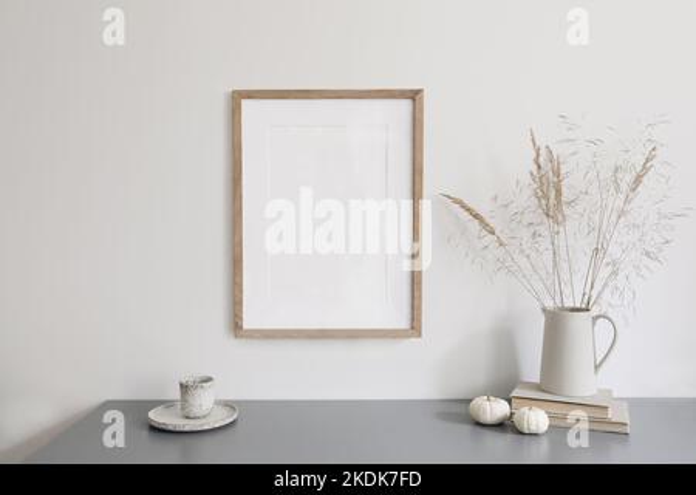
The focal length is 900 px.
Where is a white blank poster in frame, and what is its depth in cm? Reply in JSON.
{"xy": [328, 211], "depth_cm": 182.1}
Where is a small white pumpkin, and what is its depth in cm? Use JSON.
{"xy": [489, 410], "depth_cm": 166.9}
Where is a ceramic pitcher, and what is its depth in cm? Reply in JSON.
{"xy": [571, 351], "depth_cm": 169.9}
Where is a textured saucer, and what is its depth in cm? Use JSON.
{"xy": [186, 424], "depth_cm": 164.4}
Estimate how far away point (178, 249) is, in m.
1.830
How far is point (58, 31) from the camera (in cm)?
181.6
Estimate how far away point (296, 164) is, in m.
1.818
